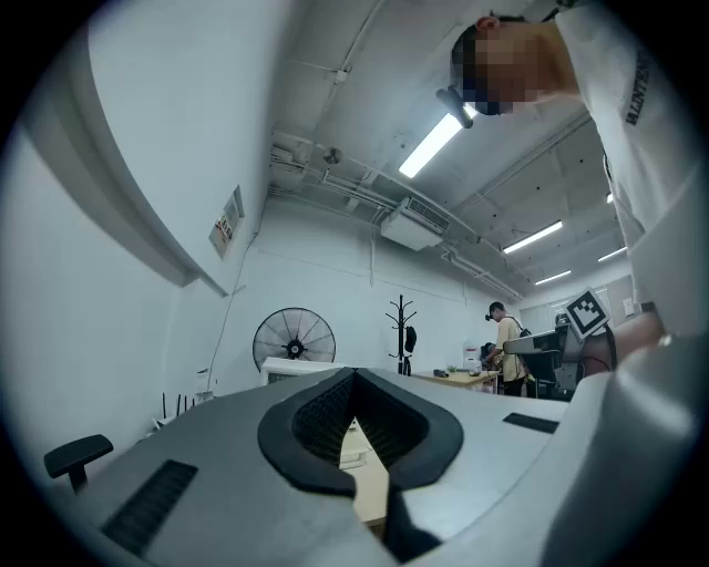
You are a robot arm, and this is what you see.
Q1. What's the depth to point column 490, row 232?
A1. 3.0 m.

Q2. So how far away from us is the oven at column 299, row 366 in this picture?
A2. 0.6 m.

Q3. How far does the camera sit from point column 226, row 390?
A3. 1.3 m.

